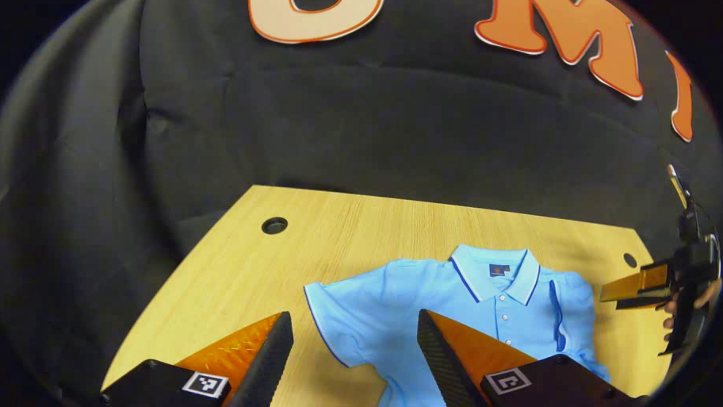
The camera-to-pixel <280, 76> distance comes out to 408 mm.
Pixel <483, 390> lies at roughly 58 mm from the camera.
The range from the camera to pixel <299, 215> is 518 mm.
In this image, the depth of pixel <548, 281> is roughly 331 mm.
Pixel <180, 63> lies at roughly 376 mm from the camera.
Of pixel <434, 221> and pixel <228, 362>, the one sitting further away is pixel <434, 221>.
